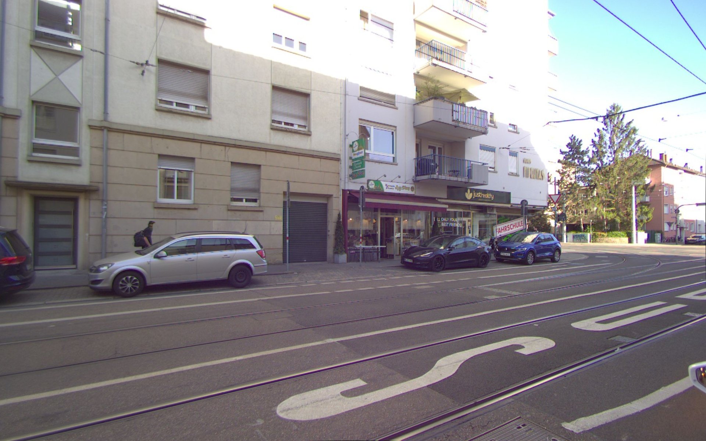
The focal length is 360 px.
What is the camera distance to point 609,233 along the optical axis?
176 feet

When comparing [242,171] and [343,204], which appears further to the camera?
[343,204]

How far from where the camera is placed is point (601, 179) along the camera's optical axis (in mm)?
53375

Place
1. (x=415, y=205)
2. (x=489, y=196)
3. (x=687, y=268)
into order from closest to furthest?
(x=687, y=268)
(x=415, y=205)
(x=489, y=196)

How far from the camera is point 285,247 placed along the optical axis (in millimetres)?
13432

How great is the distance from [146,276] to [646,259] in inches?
822

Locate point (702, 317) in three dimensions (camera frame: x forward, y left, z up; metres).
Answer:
(6.19, -5.92, -1.55)

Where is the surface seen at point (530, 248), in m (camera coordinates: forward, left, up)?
(18.12, -8.77, -1.22)

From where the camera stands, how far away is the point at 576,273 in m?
12.0

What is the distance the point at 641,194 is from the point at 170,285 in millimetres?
70628

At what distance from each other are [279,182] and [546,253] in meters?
14.2

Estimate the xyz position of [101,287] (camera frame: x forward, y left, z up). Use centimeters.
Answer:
(863, 607, -148)

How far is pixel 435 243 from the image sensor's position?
629 inches

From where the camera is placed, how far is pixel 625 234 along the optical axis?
53.1m

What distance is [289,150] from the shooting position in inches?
601

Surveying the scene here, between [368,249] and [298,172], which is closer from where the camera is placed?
[298,172]

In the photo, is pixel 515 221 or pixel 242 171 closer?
pixel 242 171

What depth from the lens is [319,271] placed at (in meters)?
13.0

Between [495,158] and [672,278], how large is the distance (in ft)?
44.1

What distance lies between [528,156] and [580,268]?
1355 centimetres

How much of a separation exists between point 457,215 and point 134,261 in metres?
18.0

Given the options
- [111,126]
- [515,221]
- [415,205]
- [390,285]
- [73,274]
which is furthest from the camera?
[515,221]

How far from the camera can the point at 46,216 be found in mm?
11351
